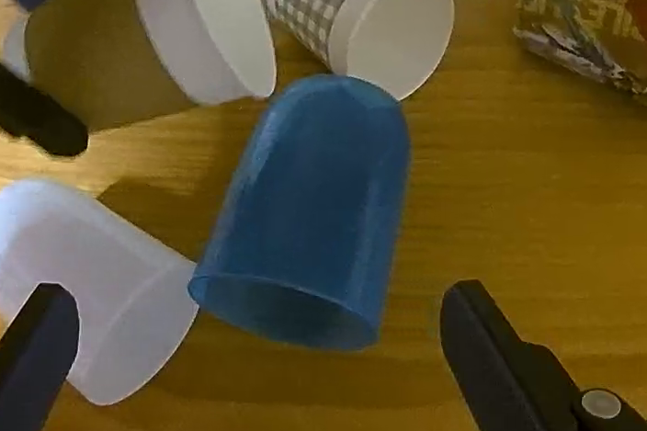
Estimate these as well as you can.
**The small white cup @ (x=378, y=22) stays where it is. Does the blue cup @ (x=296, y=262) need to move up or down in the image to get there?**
up

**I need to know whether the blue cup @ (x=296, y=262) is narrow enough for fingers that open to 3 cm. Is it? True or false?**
false

